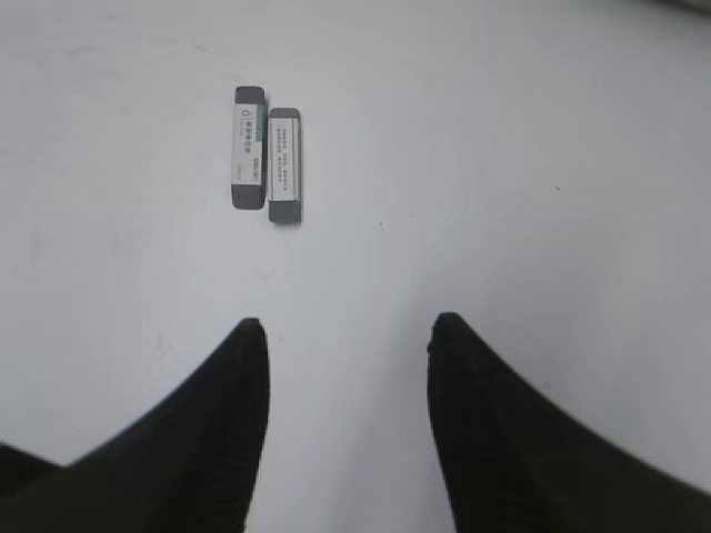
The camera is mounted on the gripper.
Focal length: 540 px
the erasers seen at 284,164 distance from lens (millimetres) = 266
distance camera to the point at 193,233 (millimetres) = 269
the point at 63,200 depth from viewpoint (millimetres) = 269
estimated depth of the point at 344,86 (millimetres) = 280
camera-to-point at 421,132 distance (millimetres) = 279
